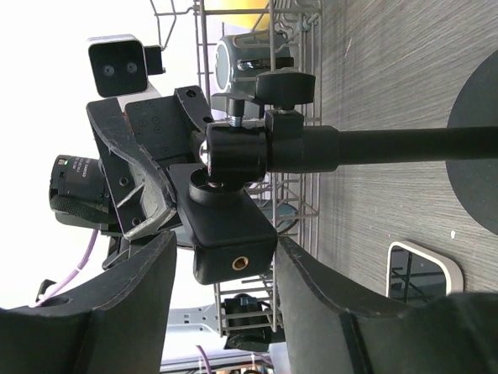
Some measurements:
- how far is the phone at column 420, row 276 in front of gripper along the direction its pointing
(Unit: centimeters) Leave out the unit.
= 3.8
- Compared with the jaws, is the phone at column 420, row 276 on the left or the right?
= right
